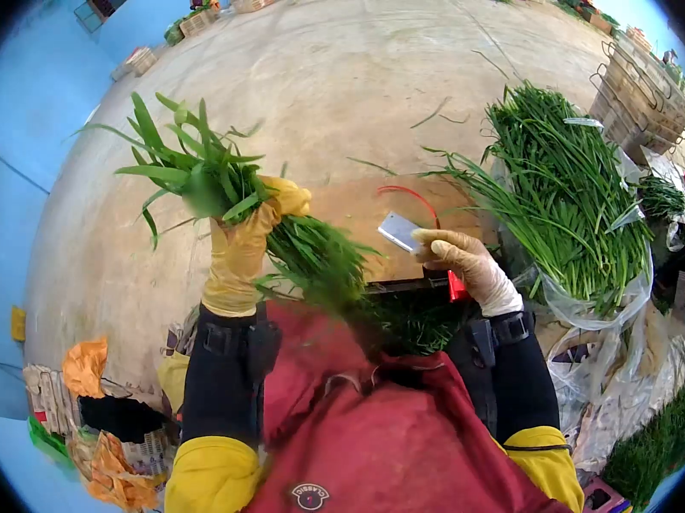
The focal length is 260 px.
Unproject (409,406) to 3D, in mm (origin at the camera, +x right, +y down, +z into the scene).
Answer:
(87, 196, 297)

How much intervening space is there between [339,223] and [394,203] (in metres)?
0.161

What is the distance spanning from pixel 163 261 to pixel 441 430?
134.0 cm

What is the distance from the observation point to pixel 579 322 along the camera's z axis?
37.7 centimetres

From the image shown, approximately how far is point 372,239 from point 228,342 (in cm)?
48.6

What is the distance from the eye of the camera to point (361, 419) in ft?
0.880

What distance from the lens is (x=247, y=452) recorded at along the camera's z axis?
0.222m

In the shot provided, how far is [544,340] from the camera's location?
2.534 feet

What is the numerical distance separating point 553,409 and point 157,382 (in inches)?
56.18

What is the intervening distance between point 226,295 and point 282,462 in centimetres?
19.1

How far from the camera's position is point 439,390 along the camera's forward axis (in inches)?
13.68

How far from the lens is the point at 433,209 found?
658 mm

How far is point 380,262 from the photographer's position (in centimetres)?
64.6

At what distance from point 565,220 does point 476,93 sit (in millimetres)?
1126

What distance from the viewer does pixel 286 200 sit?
0.807ft

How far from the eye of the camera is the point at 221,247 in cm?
24.3

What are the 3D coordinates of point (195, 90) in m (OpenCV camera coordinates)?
(-1.246, -1.405, 1.637)

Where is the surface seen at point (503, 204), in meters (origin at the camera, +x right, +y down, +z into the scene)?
(0.347, -0.113, 0.483)
